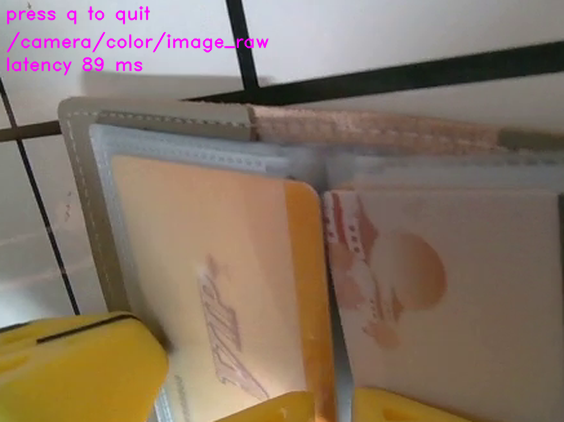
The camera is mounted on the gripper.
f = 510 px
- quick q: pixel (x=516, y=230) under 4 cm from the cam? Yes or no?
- no
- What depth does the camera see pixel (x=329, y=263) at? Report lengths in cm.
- About 8.2 cm from the camera.
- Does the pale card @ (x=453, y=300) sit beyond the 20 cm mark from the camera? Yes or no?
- no
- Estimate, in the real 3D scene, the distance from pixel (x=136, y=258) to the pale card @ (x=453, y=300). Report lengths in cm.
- Close to 7.8 cm.
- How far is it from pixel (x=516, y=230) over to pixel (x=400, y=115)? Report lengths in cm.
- Just about 2.6 cm.
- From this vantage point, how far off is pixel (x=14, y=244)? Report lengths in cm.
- It's roughly 19.1 cm from the lens.
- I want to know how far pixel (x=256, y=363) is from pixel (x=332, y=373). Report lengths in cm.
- It comes to 1.9 cm.
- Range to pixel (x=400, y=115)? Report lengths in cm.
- It's about 7.9 cm away.
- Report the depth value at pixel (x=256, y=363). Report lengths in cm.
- I'd estimate 10.3 cm.
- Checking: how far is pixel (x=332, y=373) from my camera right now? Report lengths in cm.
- Approximately 9.0 cm.
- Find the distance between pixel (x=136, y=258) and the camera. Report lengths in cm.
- Roughly 12.2 cm from the viewpoint.
